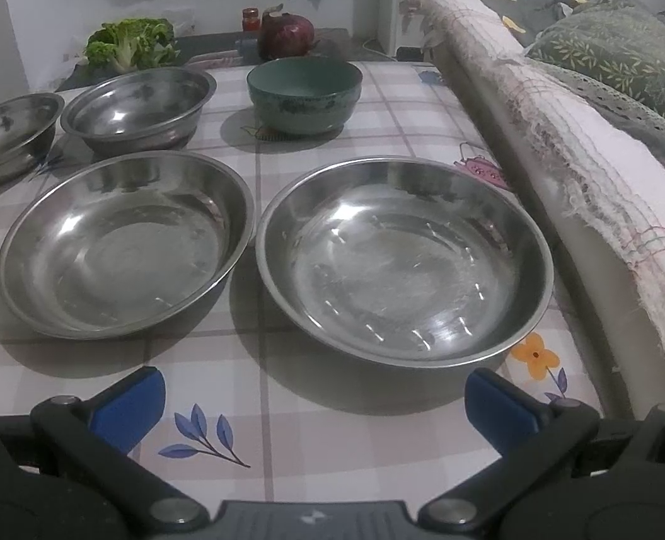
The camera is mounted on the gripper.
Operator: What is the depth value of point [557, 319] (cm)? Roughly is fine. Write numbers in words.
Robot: Thirty-two centimetres.
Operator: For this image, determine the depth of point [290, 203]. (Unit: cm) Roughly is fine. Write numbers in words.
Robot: Thirty-four centimetres.
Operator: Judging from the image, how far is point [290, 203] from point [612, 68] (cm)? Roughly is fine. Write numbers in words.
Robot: Forty-three centimetres.
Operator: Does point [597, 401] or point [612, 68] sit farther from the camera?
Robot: Point [612, 68].
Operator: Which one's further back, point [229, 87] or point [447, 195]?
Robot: Point [229, 87].
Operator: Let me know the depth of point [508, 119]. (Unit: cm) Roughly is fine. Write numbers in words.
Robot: Forty-eight centimetres.
